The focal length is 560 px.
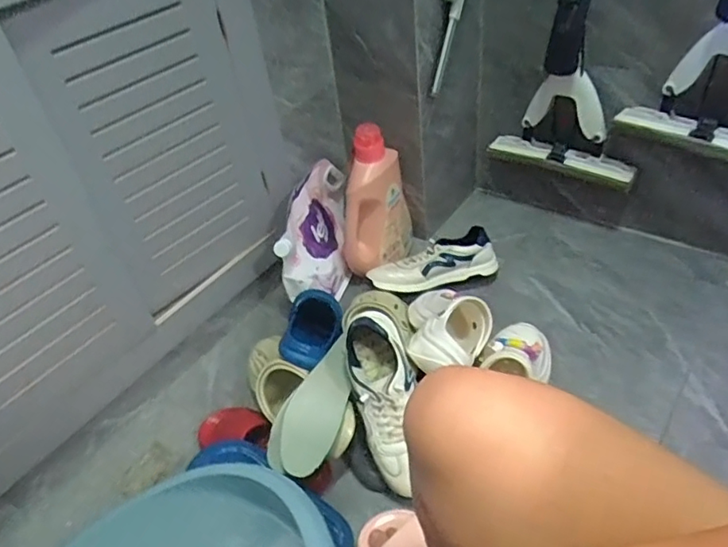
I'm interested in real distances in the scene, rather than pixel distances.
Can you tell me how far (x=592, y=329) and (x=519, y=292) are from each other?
15.8 cm

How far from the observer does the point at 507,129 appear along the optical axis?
139.9 centimetres

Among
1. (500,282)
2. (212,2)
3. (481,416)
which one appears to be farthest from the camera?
(500,282)

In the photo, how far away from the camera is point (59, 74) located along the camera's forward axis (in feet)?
2.580

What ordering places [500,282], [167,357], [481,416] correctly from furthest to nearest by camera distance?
1. [500,282]
2. [167,357]
3. [481,416]

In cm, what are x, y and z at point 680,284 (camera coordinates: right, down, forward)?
(65.7, 2.2, 116.7)

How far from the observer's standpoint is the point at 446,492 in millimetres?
402

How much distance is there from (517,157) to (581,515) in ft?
3.437

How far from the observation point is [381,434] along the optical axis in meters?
0.831

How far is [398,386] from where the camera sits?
816 mm

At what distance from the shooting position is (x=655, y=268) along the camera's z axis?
3.947ft

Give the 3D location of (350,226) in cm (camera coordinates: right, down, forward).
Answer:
(-2.7, -9.7, 117.0)

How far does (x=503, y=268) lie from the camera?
4.008 feet

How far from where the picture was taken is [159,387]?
1.064 metres

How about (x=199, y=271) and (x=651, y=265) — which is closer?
(x=199, y=271)

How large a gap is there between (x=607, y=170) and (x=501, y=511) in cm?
100.4

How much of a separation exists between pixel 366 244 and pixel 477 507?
83.6 cm

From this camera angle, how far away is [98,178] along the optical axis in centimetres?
87.1

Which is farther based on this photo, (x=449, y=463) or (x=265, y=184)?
(x=265, y=184)

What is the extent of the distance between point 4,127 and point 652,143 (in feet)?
3.546

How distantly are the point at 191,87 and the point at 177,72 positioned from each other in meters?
0.032

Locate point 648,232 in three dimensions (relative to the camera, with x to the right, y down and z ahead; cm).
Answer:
(64.1, -9.2, 126.9)

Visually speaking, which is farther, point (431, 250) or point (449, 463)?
point (431, 250)
